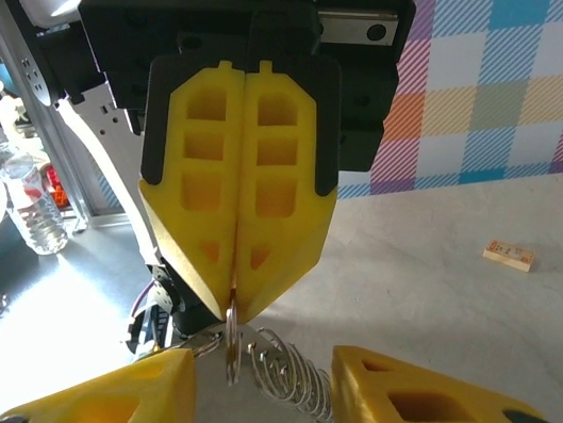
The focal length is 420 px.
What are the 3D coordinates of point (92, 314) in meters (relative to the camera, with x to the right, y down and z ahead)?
(-0.281, 0.153, 0.599)

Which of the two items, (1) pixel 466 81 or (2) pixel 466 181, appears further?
(2) pixel 466 181

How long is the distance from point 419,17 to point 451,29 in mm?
57

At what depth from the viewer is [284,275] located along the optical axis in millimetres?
104

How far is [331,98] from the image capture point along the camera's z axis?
0.372 ft

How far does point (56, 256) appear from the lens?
712 mm

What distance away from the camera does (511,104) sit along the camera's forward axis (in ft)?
2.495

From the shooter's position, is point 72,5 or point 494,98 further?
point 494,98

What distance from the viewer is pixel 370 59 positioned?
0.475 ft

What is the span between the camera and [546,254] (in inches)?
24.62

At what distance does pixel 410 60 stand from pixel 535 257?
13.98 inches

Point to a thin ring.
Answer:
(233,345)

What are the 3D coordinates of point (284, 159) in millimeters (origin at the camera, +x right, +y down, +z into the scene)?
(1, -14, 111)

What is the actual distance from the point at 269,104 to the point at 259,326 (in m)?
0.484

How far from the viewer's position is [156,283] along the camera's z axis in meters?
0.467

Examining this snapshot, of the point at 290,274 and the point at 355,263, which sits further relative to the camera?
the point at 355,263

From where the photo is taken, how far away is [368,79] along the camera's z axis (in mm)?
146

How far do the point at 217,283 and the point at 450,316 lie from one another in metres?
0.520
